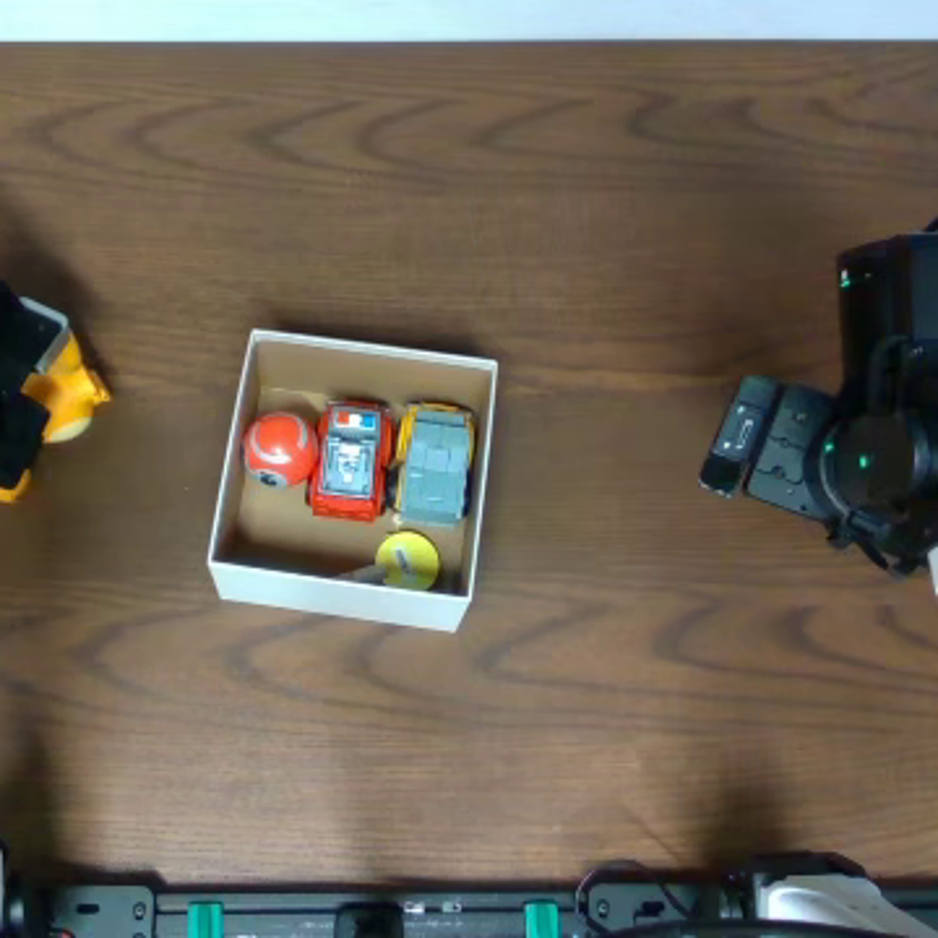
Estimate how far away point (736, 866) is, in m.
0.714
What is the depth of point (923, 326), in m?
0.508
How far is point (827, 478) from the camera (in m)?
0.592
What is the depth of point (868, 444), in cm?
49.3
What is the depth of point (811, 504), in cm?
62.9
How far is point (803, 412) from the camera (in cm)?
63.3
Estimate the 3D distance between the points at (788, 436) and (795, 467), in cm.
1.7
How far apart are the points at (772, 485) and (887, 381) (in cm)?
11.7
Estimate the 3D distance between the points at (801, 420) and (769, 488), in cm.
4.0
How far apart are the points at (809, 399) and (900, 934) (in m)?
0.271
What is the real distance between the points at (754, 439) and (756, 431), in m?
0.005
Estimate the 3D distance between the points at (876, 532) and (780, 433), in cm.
7.1
